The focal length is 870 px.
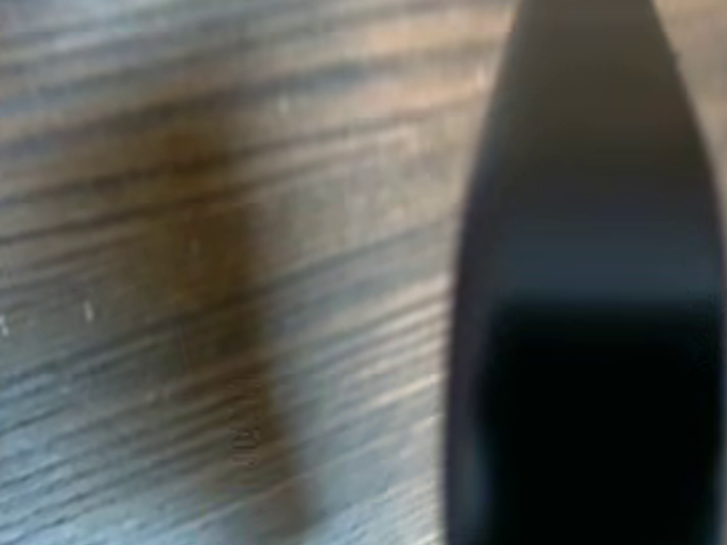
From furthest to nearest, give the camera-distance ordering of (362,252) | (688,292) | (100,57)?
(362,252)
(100,57)
(688,292)

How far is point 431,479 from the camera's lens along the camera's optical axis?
0.199 meters

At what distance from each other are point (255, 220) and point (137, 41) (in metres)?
0.036

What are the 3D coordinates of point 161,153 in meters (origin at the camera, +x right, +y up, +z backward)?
(-0.033, 0.020, -0.158)

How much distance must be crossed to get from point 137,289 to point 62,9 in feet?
0.153

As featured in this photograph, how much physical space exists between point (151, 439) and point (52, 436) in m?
0.017

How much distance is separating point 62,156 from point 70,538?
70 millimetres

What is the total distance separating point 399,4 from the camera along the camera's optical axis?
169 mm

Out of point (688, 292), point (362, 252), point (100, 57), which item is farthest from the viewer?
point (362, 252)

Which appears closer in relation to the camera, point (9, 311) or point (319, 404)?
point (9, 311)

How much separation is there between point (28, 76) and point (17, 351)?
4.5cm

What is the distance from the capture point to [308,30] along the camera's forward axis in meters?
0.163

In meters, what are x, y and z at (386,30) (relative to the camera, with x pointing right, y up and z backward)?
(0.005, 0.045, -0.169)

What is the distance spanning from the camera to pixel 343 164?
6.77 inches

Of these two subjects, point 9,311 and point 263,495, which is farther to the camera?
point 263,495

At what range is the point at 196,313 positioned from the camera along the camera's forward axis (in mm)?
168

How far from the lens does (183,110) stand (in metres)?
0.158

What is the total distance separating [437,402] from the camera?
0.194 metres

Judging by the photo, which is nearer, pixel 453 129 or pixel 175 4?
pixel 175 4

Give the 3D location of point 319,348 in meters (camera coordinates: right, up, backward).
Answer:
(-0.008, -0.016, -0.179)

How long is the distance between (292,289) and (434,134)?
0.042m

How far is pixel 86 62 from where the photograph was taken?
0.151 metres

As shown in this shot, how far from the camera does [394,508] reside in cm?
19.6
